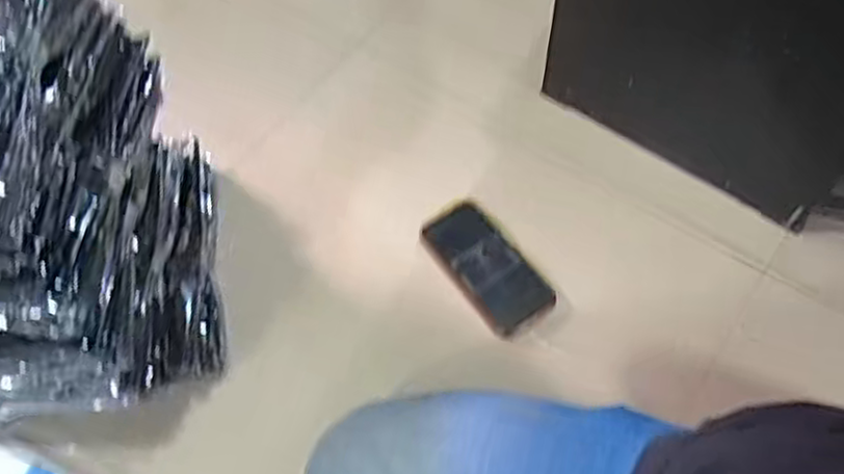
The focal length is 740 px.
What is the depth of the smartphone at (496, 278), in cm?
87.0
